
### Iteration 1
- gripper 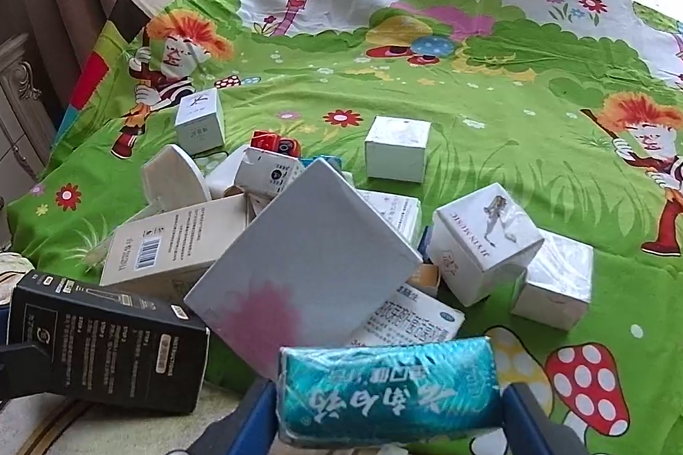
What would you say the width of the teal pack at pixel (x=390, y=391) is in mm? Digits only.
30

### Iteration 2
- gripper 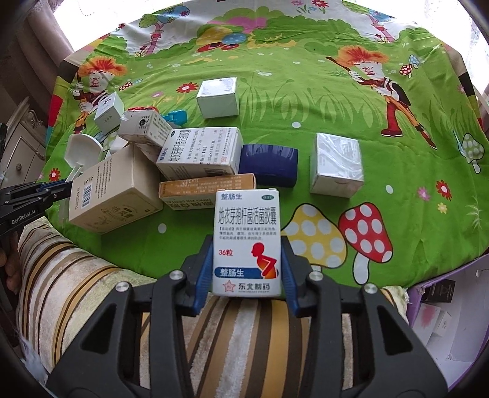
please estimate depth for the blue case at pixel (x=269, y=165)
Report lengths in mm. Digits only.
151
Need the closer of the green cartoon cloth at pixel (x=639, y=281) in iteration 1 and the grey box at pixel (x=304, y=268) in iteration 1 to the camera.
grey box
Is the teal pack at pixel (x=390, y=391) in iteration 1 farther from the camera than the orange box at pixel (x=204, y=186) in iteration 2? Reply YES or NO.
NO
